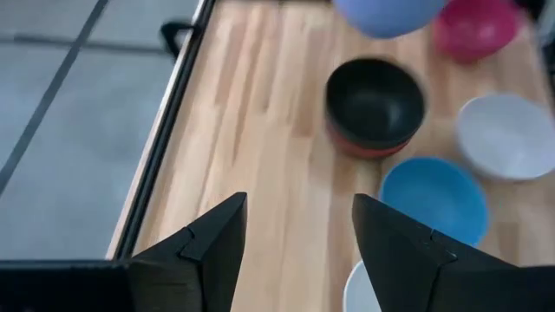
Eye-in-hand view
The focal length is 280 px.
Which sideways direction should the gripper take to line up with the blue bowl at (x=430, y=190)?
right
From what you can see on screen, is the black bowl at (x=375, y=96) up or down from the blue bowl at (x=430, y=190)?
up
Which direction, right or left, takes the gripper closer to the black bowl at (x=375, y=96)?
right
